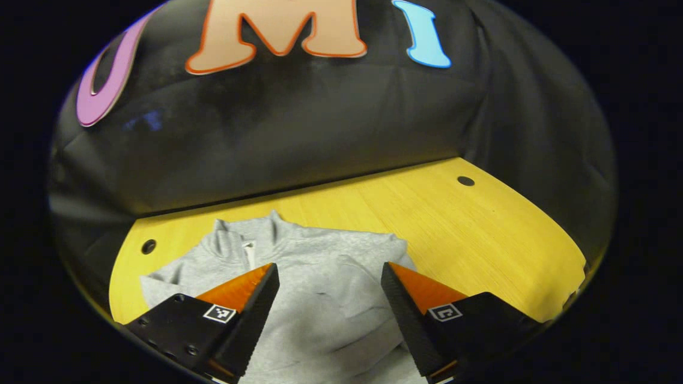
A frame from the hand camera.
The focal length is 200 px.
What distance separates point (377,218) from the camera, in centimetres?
36.3 cm
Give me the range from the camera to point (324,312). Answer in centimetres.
19.6 cm
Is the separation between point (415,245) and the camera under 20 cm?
no
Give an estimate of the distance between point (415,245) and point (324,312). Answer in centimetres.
19.1 cm
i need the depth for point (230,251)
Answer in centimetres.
26.6 cm
